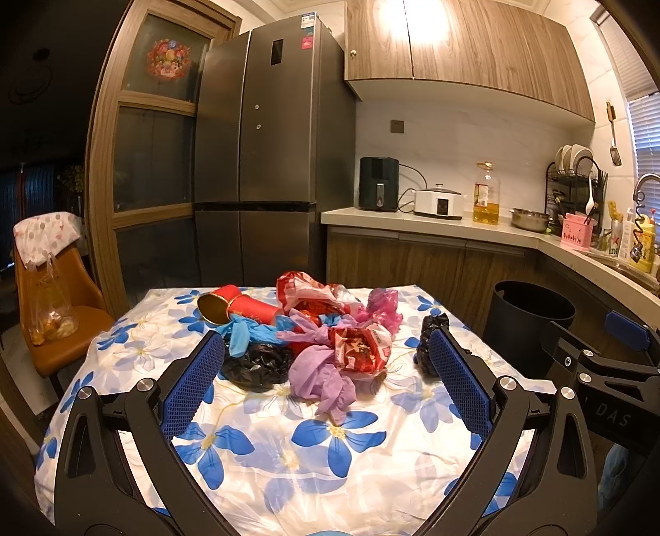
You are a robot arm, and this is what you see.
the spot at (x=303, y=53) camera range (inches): 31.6
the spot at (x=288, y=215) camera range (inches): 40.4
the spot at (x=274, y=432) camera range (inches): 8.8
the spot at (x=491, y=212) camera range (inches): 44.0
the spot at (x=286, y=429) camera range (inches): 9.1
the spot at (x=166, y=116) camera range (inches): 38.1
